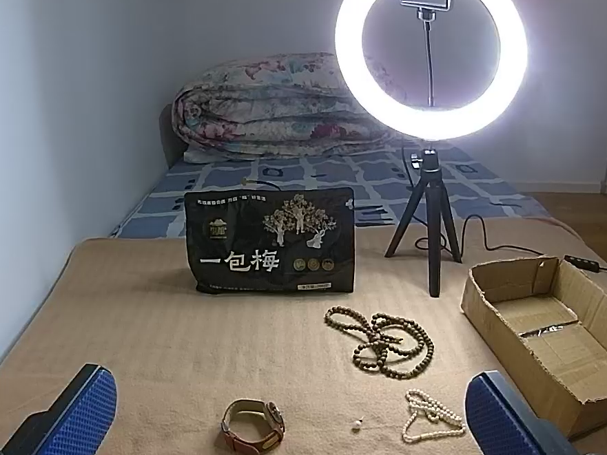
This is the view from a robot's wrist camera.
<question>If the robot turns its camera a little to the right, does the cardboard box at pixel (577, 355) move toward the middle of the view?
[A] yes
[B] no</question>
<answer>A</answer>
<question>In an unaltered print of this photo, which half, left or right, should you tell a friend to check for the part of the cardboard box at pixel (577, 355)?
[A] left
[B] right</question>
<answer>B</answer>
